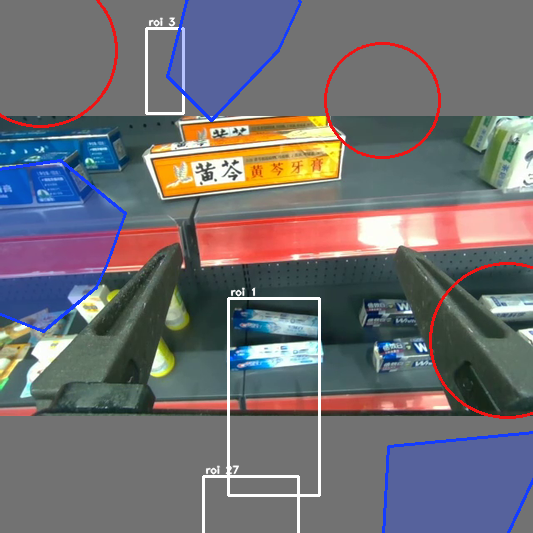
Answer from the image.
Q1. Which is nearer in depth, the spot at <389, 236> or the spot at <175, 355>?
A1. spot at <389, 236>

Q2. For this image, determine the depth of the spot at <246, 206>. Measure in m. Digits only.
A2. 0.273

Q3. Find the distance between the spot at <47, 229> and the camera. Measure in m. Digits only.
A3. 0.279

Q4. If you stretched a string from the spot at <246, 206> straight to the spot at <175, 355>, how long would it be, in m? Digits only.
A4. 0.449

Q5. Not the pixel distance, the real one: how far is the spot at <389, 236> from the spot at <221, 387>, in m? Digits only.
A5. 0.441

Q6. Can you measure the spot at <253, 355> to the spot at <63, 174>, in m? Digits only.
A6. 0.425

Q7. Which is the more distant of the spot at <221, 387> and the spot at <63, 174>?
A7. spot at <221, 387>

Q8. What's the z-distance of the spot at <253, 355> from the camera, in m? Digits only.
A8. 0.550

